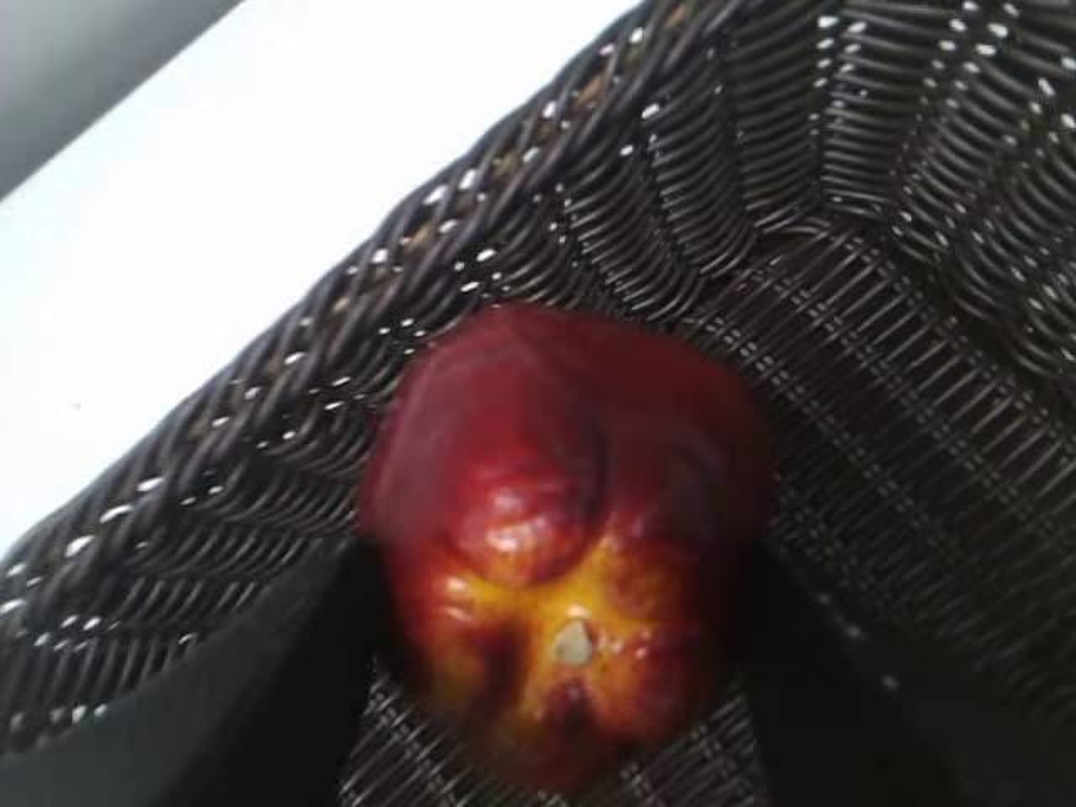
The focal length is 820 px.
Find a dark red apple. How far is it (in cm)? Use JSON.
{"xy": [564, 538], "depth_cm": 10.7}
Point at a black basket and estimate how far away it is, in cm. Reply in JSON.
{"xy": [338, 321], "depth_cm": 15.6}
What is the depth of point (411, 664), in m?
0.115
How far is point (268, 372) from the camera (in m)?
0.159
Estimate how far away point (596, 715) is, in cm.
11.1
